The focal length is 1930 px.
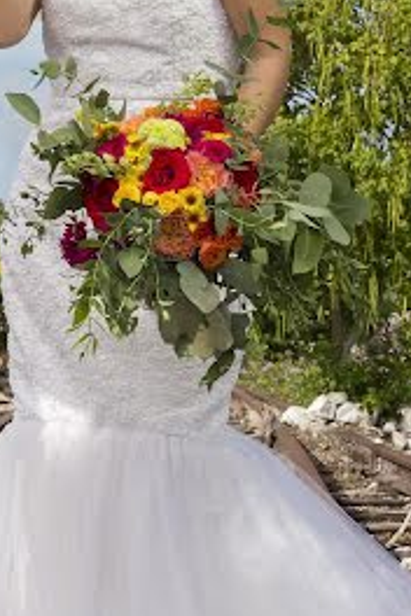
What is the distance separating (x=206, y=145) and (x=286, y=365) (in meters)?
20.2

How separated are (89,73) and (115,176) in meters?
0.45

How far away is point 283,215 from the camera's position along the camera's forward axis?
12.4 ft

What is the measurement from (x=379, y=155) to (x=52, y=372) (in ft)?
38.0

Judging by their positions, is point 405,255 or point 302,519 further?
point 405,255

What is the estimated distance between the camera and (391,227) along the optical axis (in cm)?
1525

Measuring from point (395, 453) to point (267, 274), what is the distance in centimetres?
742

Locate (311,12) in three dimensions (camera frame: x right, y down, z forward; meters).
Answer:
(0.84, -2.34, 15.27)

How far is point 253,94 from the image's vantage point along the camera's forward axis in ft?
13.2

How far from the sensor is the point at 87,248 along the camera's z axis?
148 inches

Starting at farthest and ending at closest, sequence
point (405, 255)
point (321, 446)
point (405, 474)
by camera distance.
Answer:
point (405, 255), point (321, 446), point (405, 474)

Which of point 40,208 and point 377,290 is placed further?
point 377,290

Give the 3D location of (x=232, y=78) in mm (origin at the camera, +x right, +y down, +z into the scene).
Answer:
(54, -460, 3852)

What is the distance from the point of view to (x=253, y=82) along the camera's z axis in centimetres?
403

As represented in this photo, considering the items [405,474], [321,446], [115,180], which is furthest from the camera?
[321,446]

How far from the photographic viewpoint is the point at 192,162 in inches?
144

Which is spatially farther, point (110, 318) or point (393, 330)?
point (393, 330)

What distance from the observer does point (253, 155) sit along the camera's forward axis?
12.2 ft

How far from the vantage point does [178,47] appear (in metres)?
4.01

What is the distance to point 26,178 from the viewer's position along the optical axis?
4.03m

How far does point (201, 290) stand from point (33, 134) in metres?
0.62

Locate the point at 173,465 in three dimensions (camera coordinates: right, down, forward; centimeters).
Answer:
(-7, 33, 402)

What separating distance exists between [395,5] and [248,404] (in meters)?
3.54
